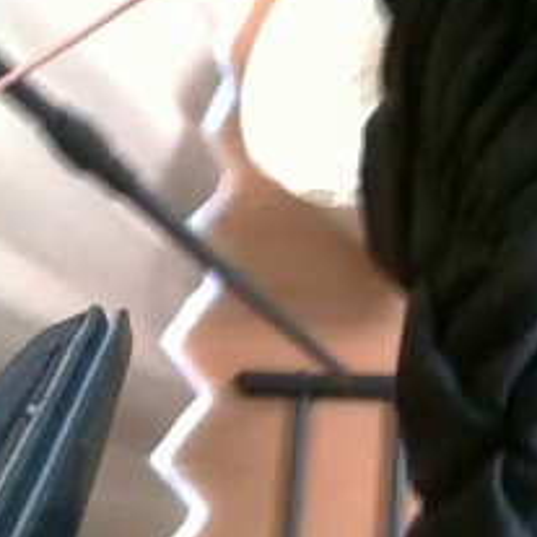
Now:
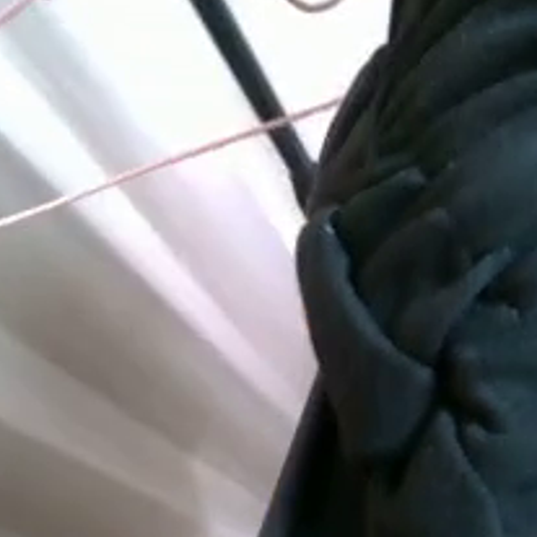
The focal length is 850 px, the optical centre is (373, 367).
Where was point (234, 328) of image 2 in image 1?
[44, 264]
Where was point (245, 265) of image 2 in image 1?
[35, 194]
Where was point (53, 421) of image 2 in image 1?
out of view
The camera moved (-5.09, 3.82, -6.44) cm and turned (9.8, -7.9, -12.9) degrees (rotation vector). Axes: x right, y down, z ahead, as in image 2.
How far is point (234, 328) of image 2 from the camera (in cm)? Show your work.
In image 1: (44, 264)
Lens distortion: small
With the camera's turn undone = (44, 264) rotated by (-9.8, 7.9, 12.9) degrees = (188, 356)
Disparity in x = 188 - 234 = -46 px
Pixels from centre = 188 - 373 = -185 px
Depth = (focal length · move right - pixels from centre · move ahead) / disparity = (850 · (-5.09) - (-185) · (-6.44)) / (-46) = (-4326.5 - 1191.4) / (-46) = -5517.9 / (-46) = 120.0 cm
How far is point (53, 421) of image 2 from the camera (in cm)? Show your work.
In image 1: out of view, so can't triangulate
Depth ≈ 87.3 cm
